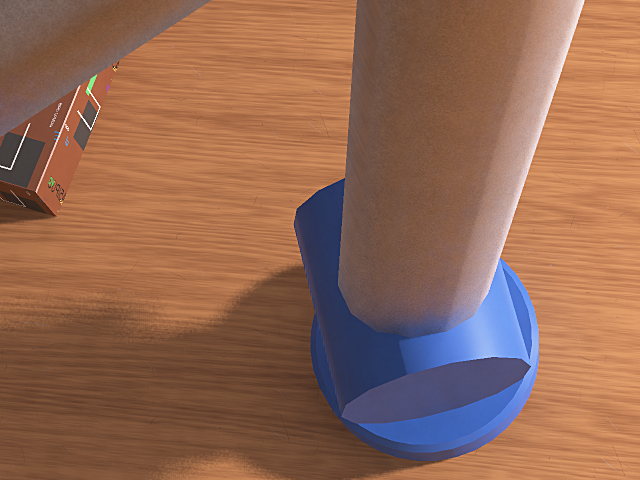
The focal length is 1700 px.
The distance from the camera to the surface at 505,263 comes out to one hundred five centimetres.
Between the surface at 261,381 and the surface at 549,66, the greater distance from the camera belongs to the surface at 261,381.
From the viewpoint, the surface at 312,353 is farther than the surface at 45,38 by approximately fifty-three centimetres.
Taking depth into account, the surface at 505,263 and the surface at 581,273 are six centimetres apart.
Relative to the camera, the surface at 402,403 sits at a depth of ninety-four centimetres.
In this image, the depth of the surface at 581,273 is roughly one hundred seven centimetres.
